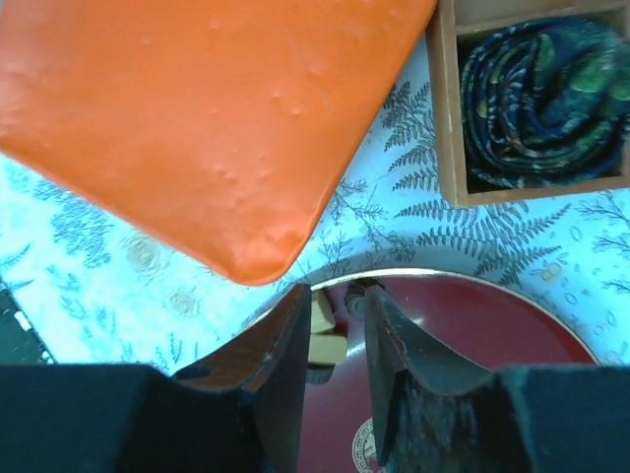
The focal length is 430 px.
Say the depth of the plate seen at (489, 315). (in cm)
~27.9 cm
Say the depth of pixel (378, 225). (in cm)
~27.9 cm
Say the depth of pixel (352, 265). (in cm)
~28.7 cm
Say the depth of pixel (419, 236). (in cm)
~27.8 cm
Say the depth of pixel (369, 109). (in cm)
~20.3 cm
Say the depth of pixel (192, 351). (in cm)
~31.5 cm
